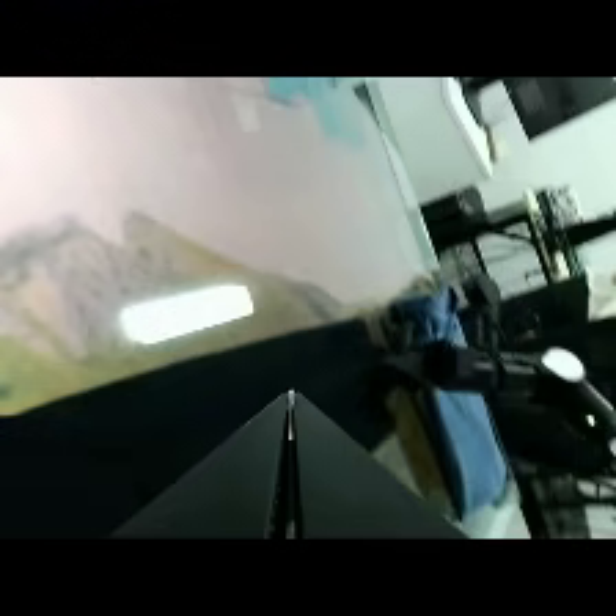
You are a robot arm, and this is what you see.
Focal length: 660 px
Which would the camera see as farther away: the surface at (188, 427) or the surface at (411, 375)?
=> That would be the surface at (411, 375).
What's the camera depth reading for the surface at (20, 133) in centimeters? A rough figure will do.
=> Depth: 50cm.
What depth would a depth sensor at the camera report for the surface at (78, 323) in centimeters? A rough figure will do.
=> That's 50cm.
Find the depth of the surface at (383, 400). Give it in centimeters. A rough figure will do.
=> Around 89cm.
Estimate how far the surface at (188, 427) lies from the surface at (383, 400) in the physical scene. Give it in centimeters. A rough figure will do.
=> It's about 40cm.
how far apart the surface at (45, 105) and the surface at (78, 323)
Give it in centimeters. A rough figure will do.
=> It comes to 18cm.
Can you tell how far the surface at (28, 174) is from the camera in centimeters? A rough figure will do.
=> The surface at (28, 174) sits about 50cm away.
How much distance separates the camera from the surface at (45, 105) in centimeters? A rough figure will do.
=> The depth is 53cm.
